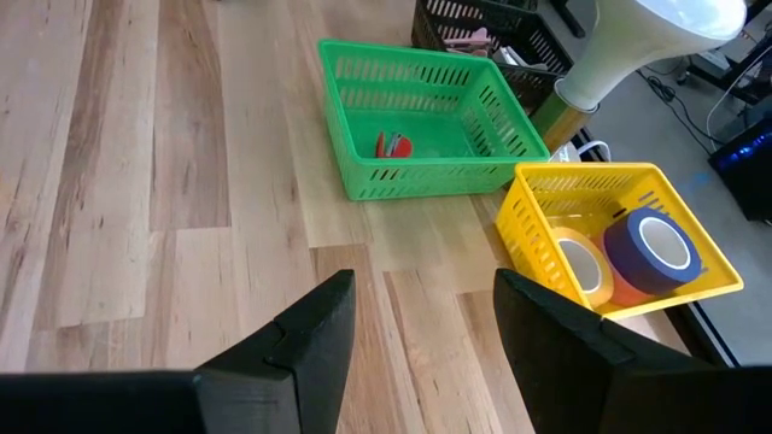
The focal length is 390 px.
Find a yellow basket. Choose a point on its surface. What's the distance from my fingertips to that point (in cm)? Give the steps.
Where the fingertips would meet: pixel (432, 285), depth ≈ 10.9 cm
Yellow basket: pixel (538, 234), depth ≈ 25.0 cm
Ahead = object depth − fingertip depth = 25.0 − 10.9 = 14.1 cm
Right of the fingertips ≈ 8.1 cm
Down from the fingertips ≈ -0.8 cm
Total distance = √(ahead² + right² + down²) = √(14.1² + 8.1² + (-0.8)²) = 16.3 cm
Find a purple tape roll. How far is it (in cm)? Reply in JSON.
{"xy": [653, 251], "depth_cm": 27.4}
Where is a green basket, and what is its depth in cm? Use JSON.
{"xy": [415, 115], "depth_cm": 34.0}
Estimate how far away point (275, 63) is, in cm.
32.7
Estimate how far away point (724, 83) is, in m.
2.963
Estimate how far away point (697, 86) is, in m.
3.088
